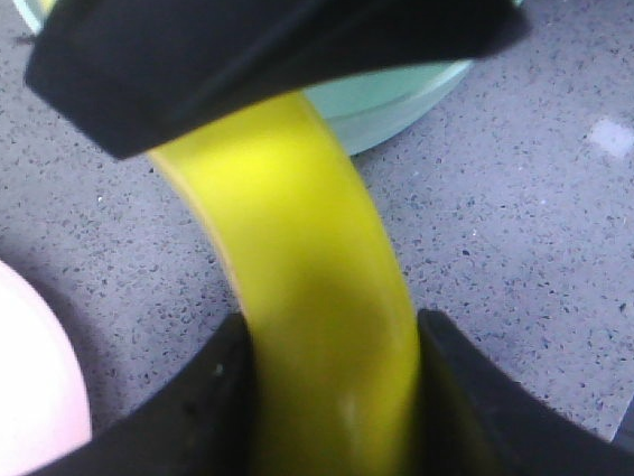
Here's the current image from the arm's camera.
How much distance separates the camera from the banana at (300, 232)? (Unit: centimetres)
10.0 centimetres.
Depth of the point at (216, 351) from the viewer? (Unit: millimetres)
95 millimetres.
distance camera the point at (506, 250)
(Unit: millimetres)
260 millimetres.
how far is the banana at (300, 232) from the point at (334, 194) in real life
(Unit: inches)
0.4 inches.
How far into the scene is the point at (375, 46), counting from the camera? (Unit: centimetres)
7.9 centimetres.
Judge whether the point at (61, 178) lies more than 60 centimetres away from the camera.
No.
